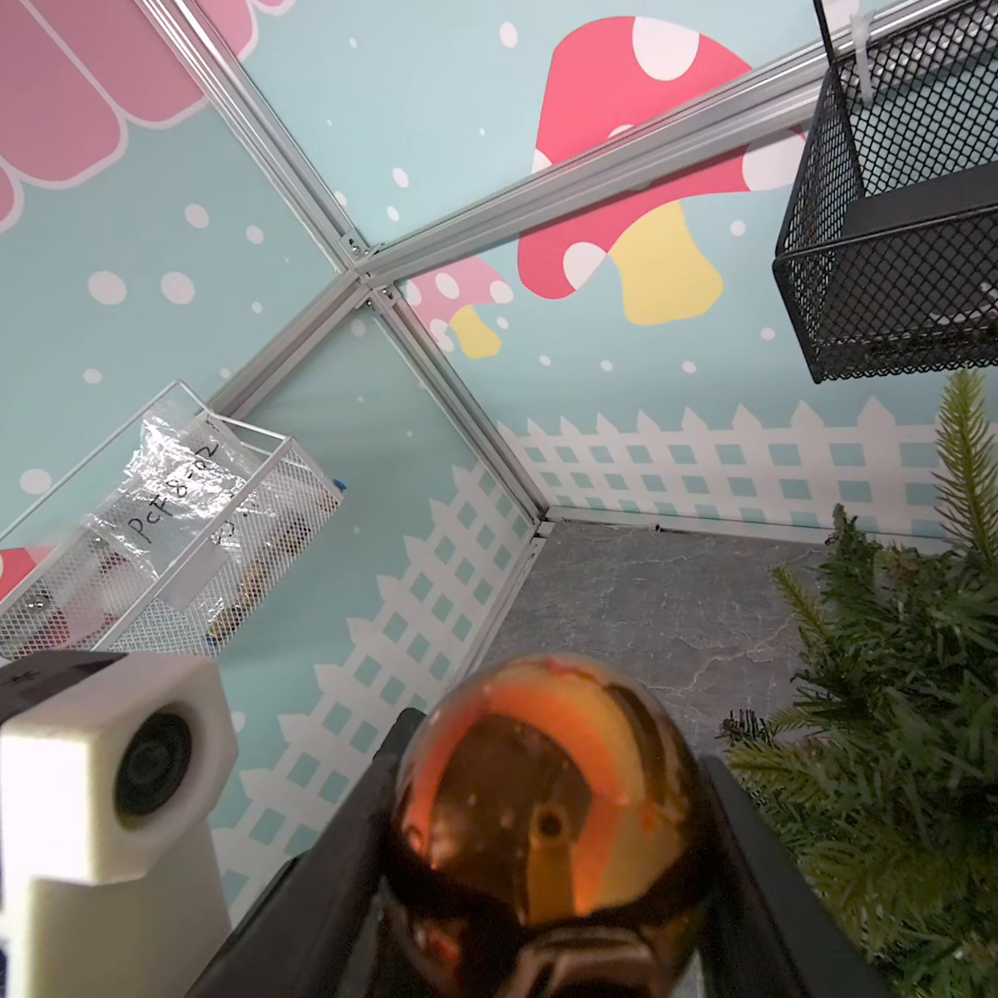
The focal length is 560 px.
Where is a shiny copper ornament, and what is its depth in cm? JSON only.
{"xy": [551, 837], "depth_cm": 6.8}
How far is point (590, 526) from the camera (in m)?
0.818
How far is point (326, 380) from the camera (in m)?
0.662
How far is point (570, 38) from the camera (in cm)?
41.2
